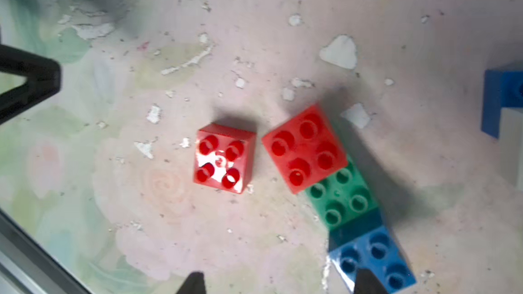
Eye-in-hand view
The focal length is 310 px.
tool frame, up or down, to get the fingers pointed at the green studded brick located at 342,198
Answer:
Down.
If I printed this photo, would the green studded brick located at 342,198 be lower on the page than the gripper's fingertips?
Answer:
No.
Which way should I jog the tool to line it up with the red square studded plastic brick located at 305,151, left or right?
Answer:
Right.
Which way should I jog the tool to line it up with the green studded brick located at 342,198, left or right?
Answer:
Right.
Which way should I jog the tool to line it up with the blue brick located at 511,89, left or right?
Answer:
Right.
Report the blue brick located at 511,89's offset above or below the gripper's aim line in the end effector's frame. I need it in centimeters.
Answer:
Up by 3cm.
